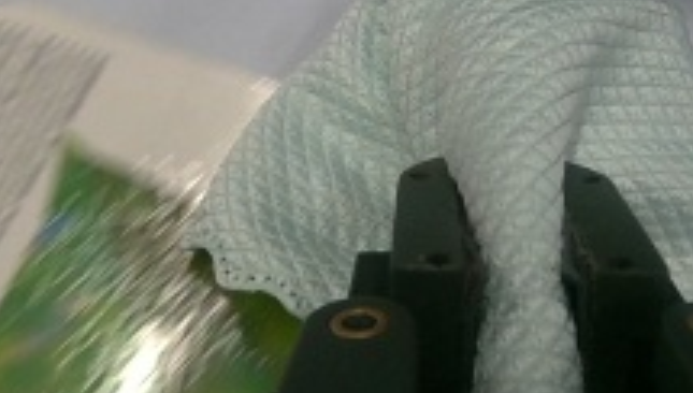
Who is nearer to the camera, the cloth at <514, 243> or the surface at <114, 317>? -> the cloth at <514, 243>
Give me the direct distance from the surface at <536, 314> to the cloth at <514, 243>. Measure in centimetres. -> ~1.0 centimetres
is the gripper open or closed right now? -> it's partly closed, with a fold of fabric between its jaws.
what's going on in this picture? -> a dark robot gripper has a bunched-up pale green cloth with a diamond pattern between its jaws, with a blurry, shiny green item and a pale printed surface behind it.
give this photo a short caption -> gripper holding a pale green cloth
